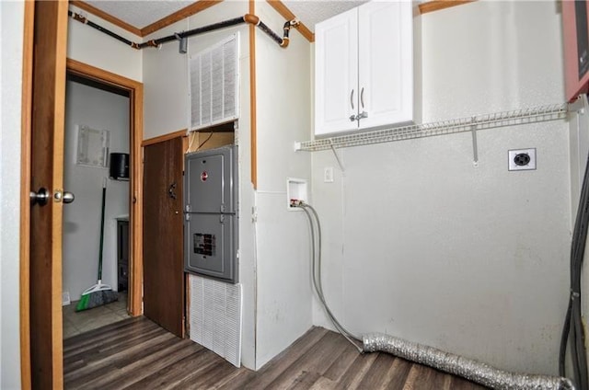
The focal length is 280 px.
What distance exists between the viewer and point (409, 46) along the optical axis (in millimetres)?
1729

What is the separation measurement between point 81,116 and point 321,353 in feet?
11.5

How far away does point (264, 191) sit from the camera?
1.96 m

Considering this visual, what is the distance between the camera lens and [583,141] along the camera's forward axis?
4.46ft

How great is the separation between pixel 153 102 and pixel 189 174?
927 millimetres

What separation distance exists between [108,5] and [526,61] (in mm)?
3060

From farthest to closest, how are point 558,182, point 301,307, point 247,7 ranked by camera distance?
point 301,307, point 247,7, point 558,182

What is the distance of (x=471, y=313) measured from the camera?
182 centimetres

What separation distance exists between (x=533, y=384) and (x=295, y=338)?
57.9 inches

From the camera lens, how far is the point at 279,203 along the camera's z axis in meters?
2.09

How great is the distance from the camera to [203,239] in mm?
2133

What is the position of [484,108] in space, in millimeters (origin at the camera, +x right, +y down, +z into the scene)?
(1223, -554, 1793)

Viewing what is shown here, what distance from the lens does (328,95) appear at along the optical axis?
2.08 metres

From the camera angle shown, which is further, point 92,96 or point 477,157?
point 92,96

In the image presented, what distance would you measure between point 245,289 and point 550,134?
2.10 m

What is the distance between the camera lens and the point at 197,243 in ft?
7.16

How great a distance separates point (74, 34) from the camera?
225 cm

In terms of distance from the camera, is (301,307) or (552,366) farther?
(301,307)

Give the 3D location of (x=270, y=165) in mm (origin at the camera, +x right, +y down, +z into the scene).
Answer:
(-177, -217, 2021)

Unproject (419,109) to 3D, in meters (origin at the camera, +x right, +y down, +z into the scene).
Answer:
(0.86, -0.58, 1.91)

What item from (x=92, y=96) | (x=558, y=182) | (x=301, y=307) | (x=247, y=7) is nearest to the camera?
(x=558, y=182)

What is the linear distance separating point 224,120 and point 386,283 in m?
1.71
